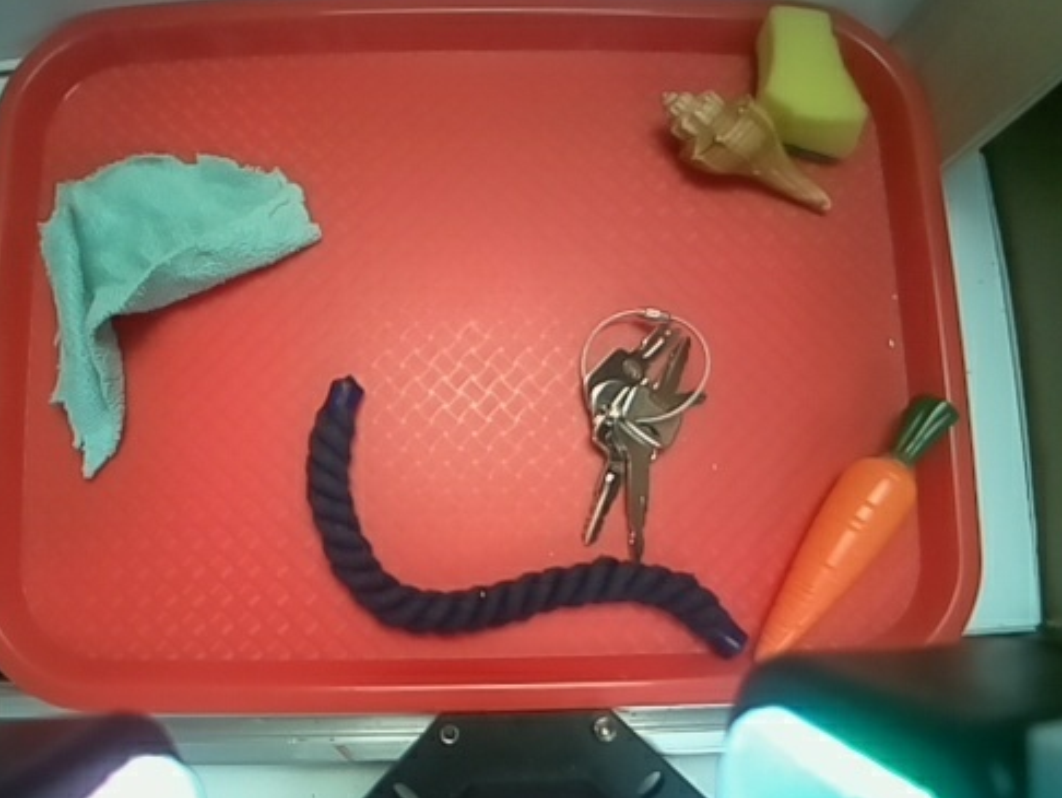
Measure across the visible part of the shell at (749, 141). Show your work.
Physical size: about 2.9 cm
Opposite edges: (737, 176), (762, 106)
Size in pixels = sqrt((762 - 737)^2 + (176 - 106)^2) = 74 px
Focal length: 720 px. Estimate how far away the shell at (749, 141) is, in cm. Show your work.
Depth = focal length * physical size / size in pixels = 720 * 2.9 / 74 = 28.2 cm
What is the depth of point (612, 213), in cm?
31.5
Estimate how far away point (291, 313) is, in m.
0.310
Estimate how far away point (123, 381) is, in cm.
30.4
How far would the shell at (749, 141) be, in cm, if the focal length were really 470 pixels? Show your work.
Depth = focal length * physical size / size in pixels = 470 * 2.9 / 74 = 18.4 cm
